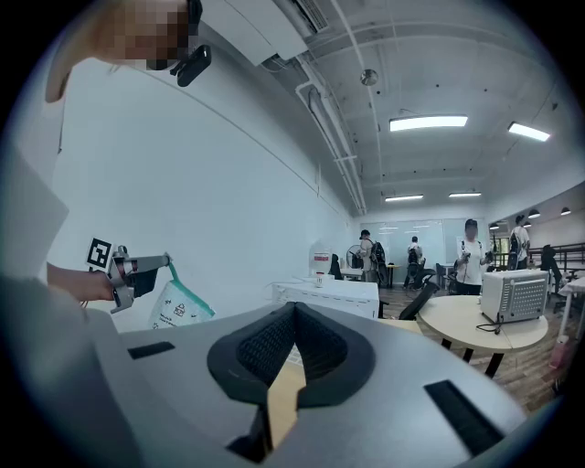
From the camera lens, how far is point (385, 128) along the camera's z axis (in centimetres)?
215.5

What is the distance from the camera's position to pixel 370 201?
5.007m

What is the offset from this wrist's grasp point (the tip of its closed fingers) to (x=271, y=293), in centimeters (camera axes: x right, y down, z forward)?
(-21.1, 50.4, 113.2)

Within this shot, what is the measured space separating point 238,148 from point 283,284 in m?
1.076

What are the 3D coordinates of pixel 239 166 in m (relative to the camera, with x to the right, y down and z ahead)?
(-0.431, -0.544, 0.994)

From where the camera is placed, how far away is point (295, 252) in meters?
1.642

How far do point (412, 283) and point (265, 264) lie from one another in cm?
500.4

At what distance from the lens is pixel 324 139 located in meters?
2.504

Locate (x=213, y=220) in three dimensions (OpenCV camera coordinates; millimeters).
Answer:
(-524, -93, 821)

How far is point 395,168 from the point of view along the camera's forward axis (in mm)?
3470

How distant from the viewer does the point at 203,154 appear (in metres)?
0.736

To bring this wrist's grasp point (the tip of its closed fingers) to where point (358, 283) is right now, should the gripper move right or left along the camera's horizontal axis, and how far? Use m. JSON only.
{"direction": "right", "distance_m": 0.345}

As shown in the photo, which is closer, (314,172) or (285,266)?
(285,266)

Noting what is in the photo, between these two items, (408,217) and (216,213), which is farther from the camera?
(408,217)

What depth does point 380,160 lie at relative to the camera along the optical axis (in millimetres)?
2414

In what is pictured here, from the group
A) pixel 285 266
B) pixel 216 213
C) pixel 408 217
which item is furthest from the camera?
pixel 408 217

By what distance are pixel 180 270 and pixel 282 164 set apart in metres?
1.400

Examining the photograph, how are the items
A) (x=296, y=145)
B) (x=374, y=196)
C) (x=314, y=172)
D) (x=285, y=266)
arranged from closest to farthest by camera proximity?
(x=285, y=266)
(x=296, y=145)
(x=314, y=172)
(x=374, y=196)

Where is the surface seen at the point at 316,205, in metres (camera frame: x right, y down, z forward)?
(0.377, -0.496, 2.247)

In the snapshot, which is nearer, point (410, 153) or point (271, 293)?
point (271, 293)

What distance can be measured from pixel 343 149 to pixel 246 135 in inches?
72.68

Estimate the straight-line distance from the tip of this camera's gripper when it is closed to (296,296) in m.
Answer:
0.499

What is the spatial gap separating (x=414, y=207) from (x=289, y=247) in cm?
526.1

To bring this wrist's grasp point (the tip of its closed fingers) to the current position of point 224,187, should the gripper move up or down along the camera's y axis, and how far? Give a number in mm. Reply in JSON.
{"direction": "up", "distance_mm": 386}

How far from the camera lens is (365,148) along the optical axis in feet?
9.521

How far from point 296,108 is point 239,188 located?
191.7 centimetres

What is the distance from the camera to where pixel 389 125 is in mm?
1359
